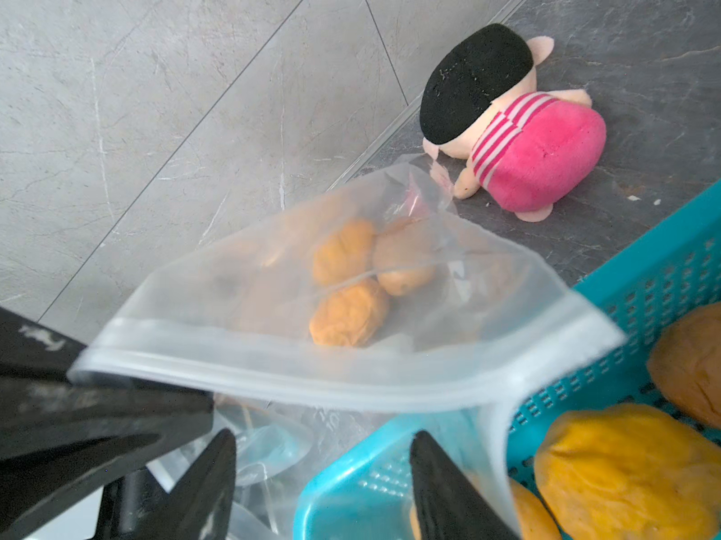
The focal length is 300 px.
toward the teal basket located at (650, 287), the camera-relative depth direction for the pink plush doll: closer
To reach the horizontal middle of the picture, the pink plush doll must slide left.
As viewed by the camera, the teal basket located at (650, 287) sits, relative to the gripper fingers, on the right.
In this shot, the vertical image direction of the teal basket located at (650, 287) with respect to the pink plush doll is down.
